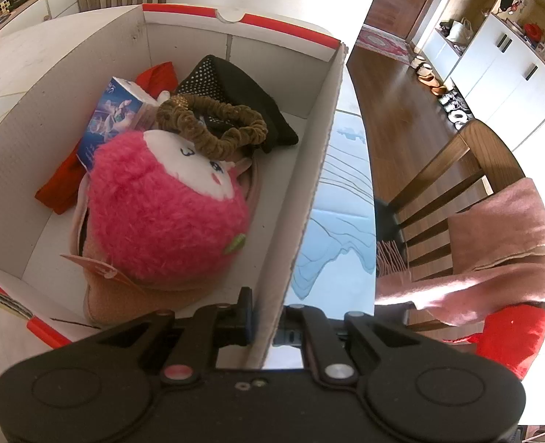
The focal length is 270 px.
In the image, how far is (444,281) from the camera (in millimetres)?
475

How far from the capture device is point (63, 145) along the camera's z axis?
18.6cm

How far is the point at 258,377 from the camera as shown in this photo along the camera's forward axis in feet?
0.181

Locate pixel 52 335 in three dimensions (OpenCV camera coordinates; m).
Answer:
(-0.086, 0.044, 0.076)

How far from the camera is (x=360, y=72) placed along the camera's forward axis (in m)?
1.728

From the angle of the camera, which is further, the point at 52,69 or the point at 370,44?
the point at 370,44

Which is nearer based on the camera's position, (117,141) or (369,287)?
(117,141)

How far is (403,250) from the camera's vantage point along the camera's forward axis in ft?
2.146

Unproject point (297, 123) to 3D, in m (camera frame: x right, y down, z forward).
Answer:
(0.029, -0.113, 0.303)

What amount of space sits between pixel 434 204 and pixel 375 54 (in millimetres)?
1984

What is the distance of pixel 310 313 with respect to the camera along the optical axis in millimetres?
95

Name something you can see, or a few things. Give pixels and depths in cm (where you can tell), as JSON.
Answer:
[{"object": "red cloth", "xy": [60, 188], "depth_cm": 18.6}, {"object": "brown scrunchie", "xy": [211, 125]}, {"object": "pink plush", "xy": [163, 214], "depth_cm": 12.4}, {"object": "pink scarf", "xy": [503, 236]}, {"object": "blue carton", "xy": [114, 114], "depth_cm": 17.6}]

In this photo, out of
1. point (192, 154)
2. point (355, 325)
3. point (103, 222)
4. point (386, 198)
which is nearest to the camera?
point (355, 325)

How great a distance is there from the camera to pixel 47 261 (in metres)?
0.177

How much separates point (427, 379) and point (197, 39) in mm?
328

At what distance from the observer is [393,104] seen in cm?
161.8

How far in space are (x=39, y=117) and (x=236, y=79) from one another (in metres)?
0.166

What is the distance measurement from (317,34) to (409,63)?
2493 millimetres
